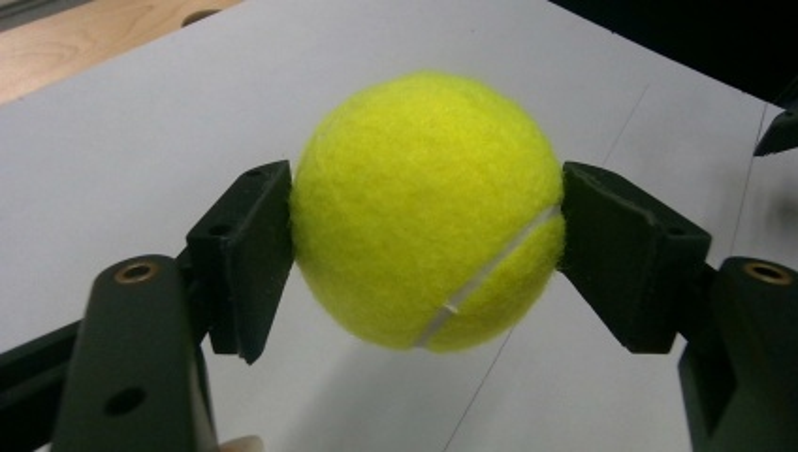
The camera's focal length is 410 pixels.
Any idea how wide the tennis ball is? (in centimeters)
6.5 centimetres

Checking: how far is the tennis ball from my camera right now? (in centimeters)
8.7 centimetres

